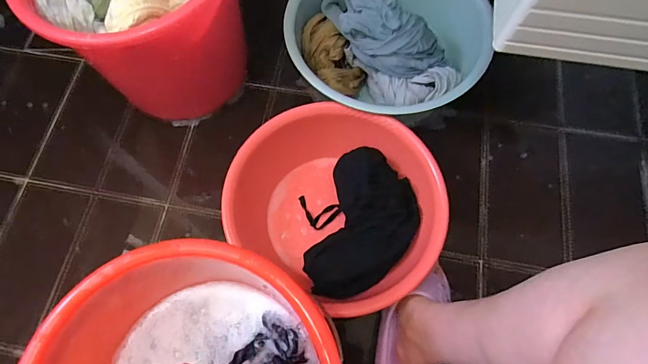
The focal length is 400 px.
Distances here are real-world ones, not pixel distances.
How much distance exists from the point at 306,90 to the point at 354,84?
108mm

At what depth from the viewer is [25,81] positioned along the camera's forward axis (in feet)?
2.869

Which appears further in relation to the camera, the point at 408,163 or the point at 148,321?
the point at 408,163

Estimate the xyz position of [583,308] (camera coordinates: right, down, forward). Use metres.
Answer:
(0.189, 0.092, 0.303)

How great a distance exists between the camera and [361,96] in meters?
0.858

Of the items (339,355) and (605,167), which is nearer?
(339,355)

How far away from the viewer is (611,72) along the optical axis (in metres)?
0.926

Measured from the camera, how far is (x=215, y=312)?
0.567 meters

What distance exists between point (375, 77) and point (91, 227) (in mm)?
628

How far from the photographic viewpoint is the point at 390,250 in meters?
0.692

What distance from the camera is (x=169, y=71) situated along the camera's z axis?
0.696 metres

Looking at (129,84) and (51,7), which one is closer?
(51,7)

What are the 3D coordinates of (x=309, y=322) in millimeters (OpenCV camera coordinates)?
(-17, 151, 428)

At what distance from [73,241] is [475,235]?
771 mm

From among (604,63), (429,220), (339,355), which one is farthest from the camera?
(604,63)

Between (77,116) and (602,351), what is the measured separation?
938 mm

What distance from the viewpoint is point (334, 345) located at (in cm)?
42.1

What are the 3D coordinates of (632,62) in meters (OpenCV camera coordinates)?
(0.696, -0.271, 0.930)

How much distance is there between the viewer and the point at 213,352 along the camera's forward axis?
1.822ft

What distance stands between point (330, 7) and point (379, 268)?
529 mm

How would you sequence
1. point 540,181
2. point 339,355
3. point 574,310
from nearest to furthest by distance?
point 574,310, point 339,355, point 540,181

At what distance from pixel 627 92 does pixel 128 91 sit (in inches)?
40.59

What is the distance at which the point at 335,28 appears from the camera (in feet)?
2.479
